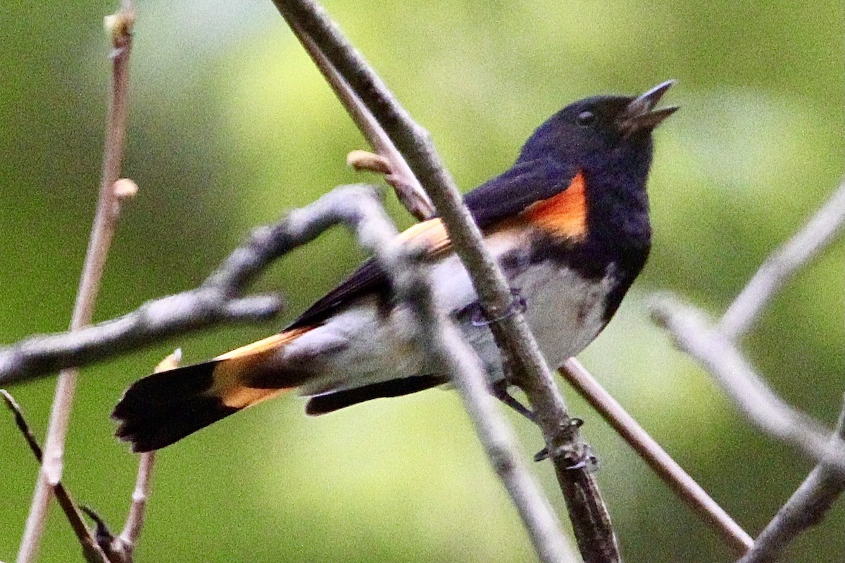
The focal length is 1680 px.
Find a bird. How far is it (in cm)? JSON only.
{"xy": [525, 232], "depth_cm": 32.0}
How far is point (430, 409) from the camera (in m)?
0.383
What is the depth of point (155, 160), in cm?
37.9
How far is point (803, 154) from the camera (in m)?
0.391
